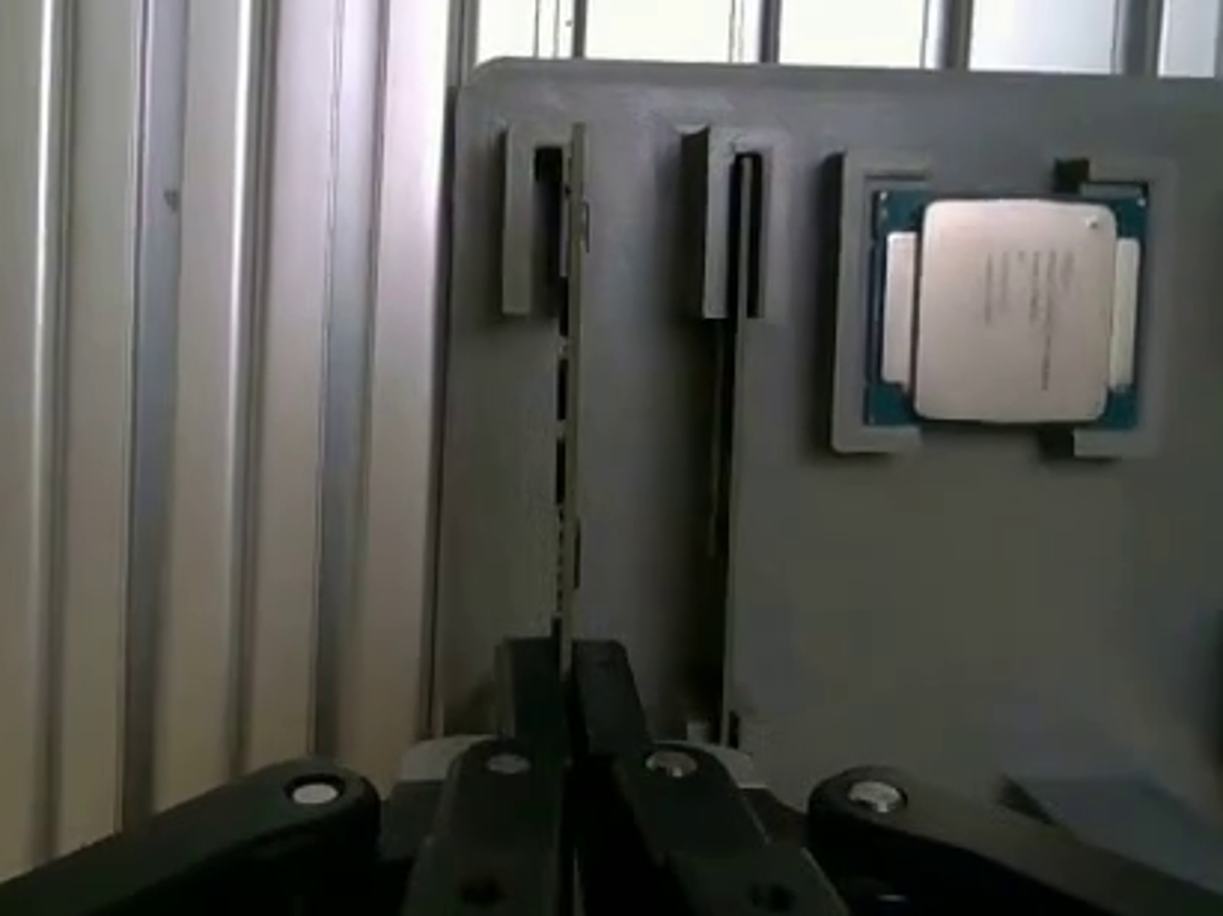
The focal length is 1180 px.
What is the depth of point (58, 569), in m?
0.242
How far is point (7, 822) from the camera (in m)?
0.244
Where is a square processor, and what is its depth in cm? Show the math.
Pixel: (1007, 295)
Edges: (872, 305), (1134, 312)
Span in the image = √((1134 − 872)² + (312 − 305)²) = 262 px
True span ≈ 5.1 cm
Depth = focal length × true span / span in the image = 1180 × 5.1 / 262 = 23.0 cm
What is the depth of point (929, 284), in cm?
21.9
